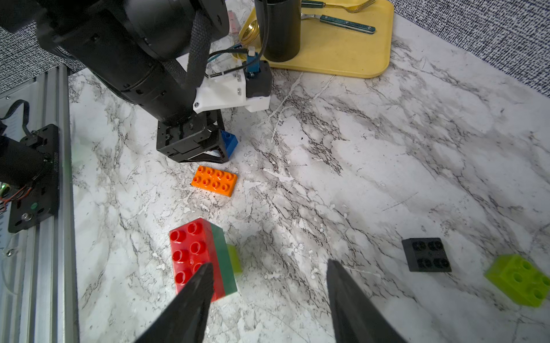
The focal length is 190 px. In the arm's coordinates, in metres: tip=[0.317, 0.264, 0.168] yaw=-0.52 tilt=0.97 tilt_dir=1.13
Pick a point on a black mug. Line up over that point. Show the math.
Black mug: pixel (276, 49)
Going straight down, the gripper lands at: (283, 278)
Offset right in the image ≈ -0.003 m
Offset up in the image ≈ 0.363 m
Image right, in the arm's axes = (cos(yaw), sin(yaw)) = (cos(-0.52), sin(-0.52)) = (0.868, -0.497)
Image up, in the arm's axes = (-sin(yaw), cos(yaw)) = (0.497, 0.868)
Move = offset right × image right + offset up × image up = -0.003 × (0.868, -0.497) + 0.363 × (0.497, 0.868) = (0.178, 0.317) m
New position = tip + move = (0.317, 0.264) + (0.178, 0.317) = (0.495, 0.581) m
Length of the move = √(0.178² + 0.317²) = 0.364 m
Lined up before the move (within 0.02 m)? 0.364 ≥ 0.02, so no
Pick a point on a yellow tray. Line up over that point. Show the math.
Yellow tray: pixel (337, 50)
Going straight down, the gripper lands at: (283, 278)
Offset right in the image ≈ 0.118 m
Offset up in the image ≈ 0.375 m
Image right, in the arm's axes = (cos(yaw), sin(yaw)) = (cos(-0.52), sin(-0.52)) = (0.868, -0.497)
Image up, in the arm's axes = (-sin(yaw), cos(yaw)) = (0.497, 0.868)
Move = offset right × image right + offset up × image up = 0.118 × (0.868, -0.497) + 0.375 × (0.497, 0.868) = (0.289, 0.267) m
New position = tip + move = (0.317, 0.264) + (0.289, 0.267) = (0.606, 0.531) m
Length of the move = √(0.289² + 0.267²) = 0.393 m
Lined up before the move (within 0.02 m)? 0.393 ≥ 0.02, so no
